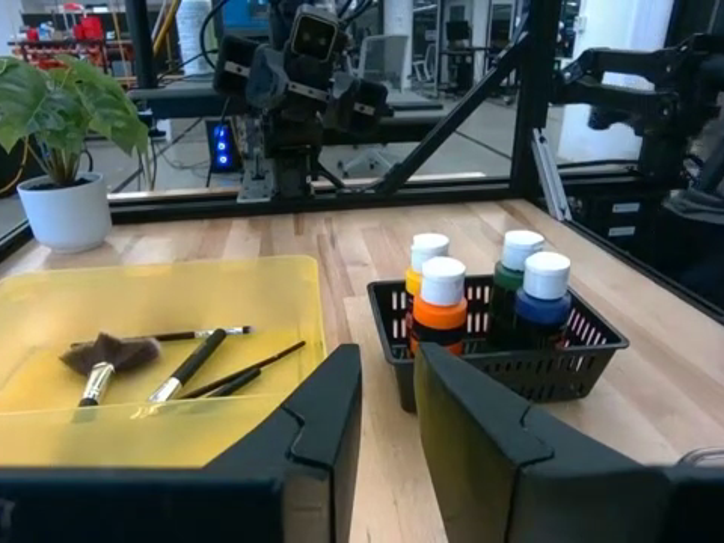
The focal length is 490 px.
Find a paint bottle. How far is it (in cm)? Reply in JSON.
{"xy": [439, 303], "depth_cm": 30.2}
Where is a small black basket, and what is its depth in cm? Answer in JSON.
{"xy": [554, 376], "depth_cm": 31.8}
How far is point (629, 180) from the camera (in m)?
0.776
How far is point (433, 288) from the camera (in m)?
0.299
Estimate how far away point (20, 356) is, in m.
0.396
